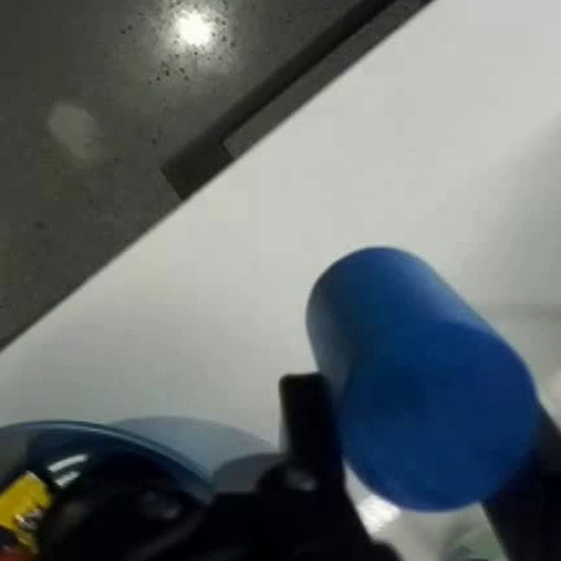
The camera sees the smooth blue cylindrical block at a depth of 14 cm.
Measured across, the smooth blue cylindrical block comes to 3 cm.
